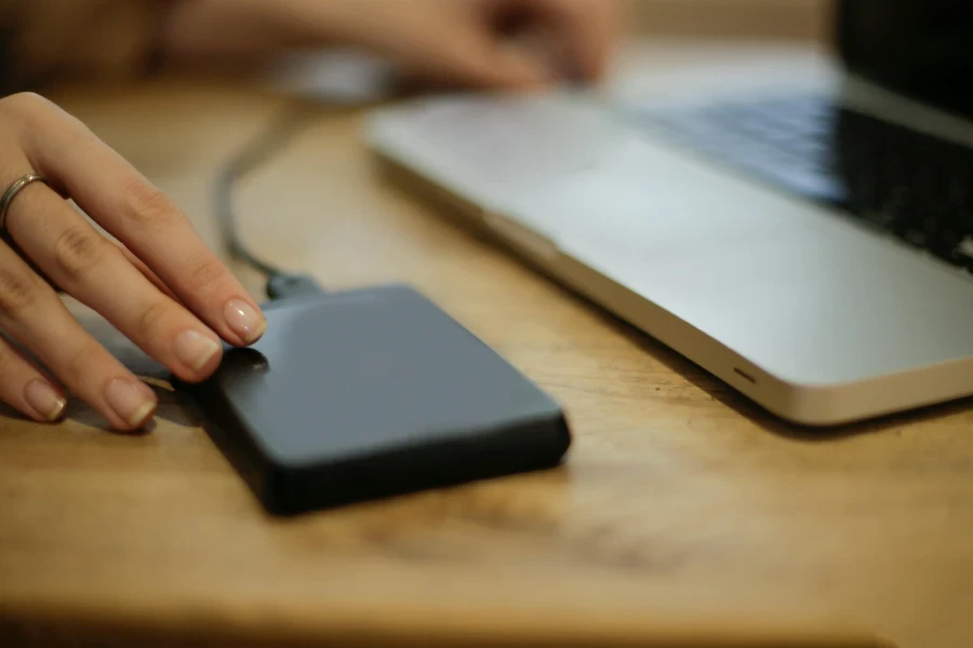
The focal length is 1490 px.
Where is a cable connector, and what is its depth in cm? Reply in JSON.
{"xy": [292, 286], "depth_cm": 43.3}
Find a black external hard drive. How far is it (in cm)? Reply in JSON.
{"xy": [372, 403], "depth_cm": 34.7}
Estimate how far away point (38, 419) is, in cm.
37.1
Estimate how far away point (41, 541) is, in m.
0.327
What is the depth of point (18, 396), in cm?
37.2
